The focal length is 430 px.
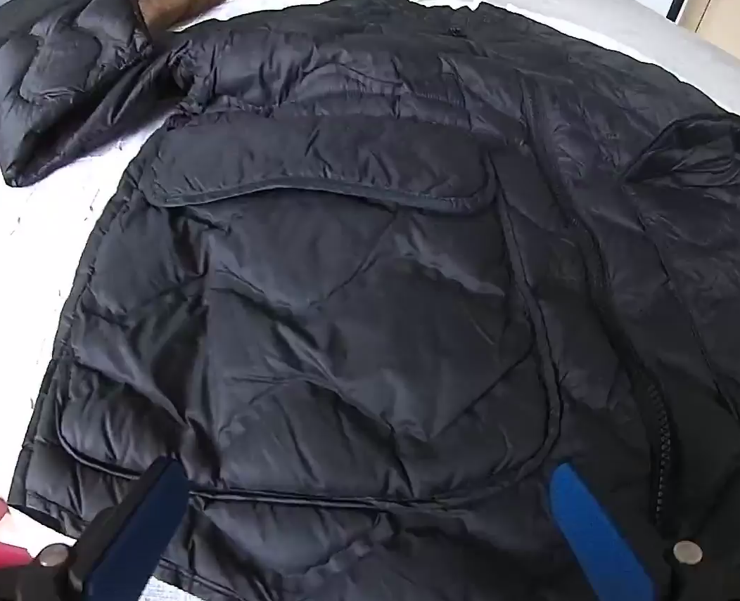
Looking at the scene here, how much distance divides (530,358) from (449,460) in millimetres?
55

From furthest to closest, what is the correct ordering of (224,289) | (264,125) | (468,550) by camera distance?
(264,125)
(224,289)
(468,550)

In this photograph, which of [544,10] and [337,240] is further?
[544,10]

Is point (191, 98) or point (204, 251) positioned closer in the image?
point (204, 251)

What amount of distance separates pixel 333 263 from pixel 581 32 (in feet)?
1.710

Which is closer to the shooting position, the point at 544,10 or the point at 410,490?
the point at 410,490

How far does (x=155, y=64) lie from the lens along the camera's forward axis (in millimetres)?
265

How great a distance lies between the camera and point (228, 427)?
0.490 feet

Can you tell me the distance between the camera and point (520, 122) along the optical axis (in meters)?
0.260

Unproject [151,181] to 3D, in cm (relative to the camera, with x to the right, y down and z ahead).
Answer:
(-12.8, -7.4, 22.5)

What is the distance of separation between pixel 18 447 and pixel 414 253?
215mm

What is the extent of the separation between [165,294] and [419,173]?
133 mm

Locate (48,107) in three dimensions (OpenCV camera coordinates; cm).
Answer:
(-23.9, -15.5, 23.2)

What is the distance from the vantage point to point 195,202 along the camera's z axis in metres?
0.206

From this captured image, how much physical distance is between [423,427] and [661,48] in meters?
0.736

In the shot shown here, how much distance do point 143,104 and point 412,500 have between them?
32.5 centimetres

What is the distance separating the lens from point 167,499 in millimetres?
92

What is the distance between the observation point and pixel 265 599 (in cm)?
11.6

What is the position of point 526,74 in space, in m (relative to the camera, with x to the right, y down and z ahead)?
(0.120, -0.180, 0.287)

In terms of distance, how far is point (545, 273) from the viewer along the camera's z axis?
0.193 m

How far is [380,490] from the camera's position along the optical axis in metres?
0.135

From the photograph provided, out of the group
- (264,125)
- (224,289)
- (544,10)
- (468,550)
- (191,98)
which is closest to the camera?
(468,550)

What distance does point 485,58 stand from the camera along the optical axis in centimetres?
28.9
